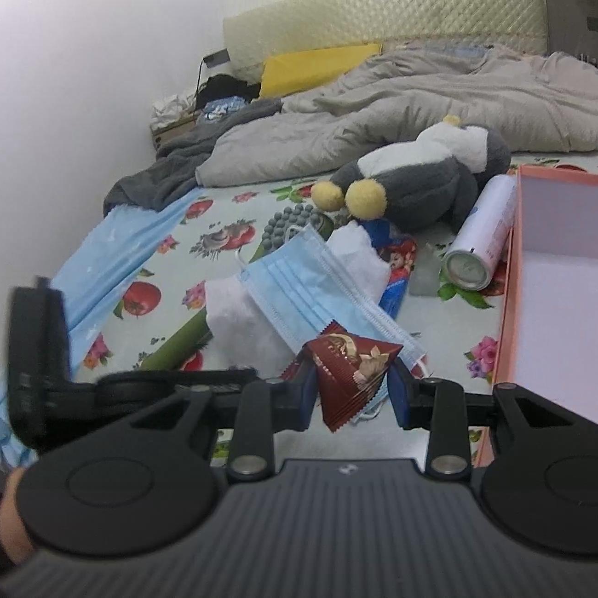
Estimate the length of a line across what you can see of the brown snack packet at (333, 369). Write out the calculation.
True size ≈ 3.3 cm
Edge pixels: (304, 353), (375, 393)
Size in the image = sqrt((375 - 304)^2 + (393 - 353)^2) = 81 px
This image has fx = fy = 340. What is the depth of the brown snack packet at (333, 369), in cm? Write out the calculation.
Depth = focal length * true size / size in the image = 340 * 3.3 / 81 = 13.9 cm
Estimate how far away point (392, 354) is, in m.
0.138
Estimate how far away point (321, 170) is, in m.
0.644
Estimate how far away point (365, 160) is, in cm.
45.8
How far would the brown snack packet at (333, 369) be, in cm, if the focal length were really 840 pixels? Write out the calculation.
Depth = focal length * true size / size in the image = 840 * 3.3 / 81 = 34.2 cm
